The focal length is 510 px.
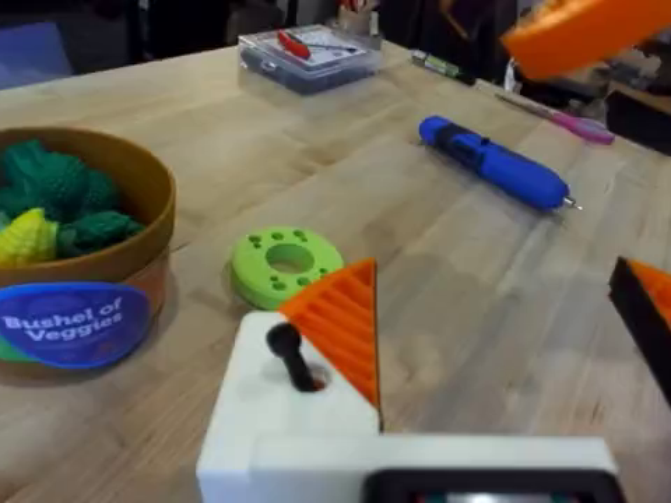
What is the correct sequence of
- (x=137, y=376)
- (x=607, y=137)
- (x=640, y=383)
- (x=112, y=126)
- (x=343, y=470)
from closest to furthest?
(x=343, y=470) → (x=137, y=376) → (x=640, y=383) → (x=112, y=126) → (x=607, y=137)

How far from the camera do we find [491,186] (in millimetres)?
608

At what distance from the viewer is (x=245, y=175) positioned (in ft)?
1.732

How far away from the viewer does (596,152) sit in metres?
0.764

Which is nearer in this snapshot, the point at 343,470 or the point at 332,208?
the point at 343,470

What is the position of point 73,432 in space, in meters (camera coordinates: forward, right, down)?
(0.288, -0.142, 0.098)

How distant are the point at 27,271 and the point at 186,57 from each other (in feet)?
1.904

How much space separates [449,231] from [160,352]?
11.86 inches

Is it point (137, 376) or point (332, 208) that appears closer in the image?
point (137, 376)

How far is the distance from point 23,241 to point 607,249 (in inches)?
20.98

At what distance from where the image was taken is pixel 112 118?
1.875 feet

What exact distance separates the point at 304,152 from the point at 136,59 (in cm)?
236.9

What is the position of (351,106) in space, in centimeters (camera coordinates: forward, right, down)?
(72.1, 2.4, -20.4)

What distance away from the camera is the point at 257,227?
18.25 inches

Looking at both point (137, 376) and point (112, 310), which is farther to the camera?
point (137, 376)

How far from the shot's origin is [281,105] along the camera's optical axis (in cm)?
67.7

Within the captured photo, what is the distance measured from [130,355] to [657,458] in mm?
360

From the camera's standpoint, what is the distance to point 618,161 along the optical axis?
755 millimetres

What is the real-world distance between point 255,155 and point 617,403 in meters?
0.418

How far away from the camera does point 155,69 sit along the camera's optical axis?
0.695 meters

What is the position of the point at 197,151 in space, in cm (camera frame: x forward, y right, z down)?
(54.9, -14.3, -10.5)

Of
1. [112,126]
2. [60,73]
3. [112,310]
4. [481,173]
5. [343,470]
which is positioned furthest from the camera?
[60,73]

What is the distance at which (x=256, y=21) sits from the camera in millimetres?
2695
